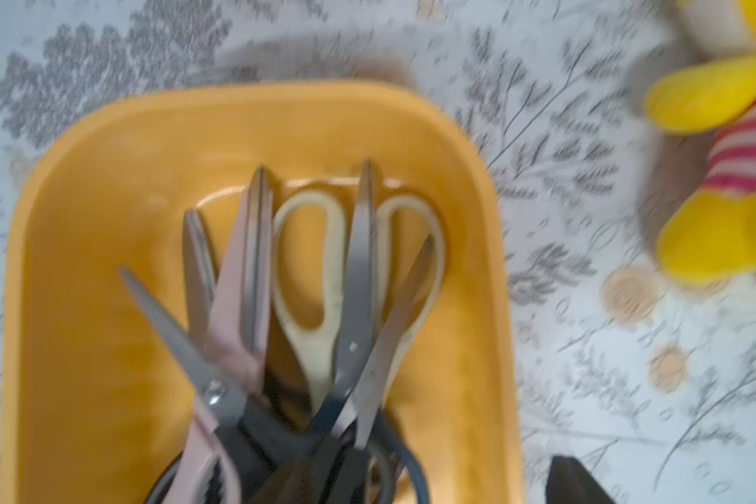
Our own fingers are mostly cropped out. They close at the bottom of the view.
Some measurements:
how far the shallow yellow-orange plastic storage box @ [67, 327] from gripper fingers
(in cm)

14.1

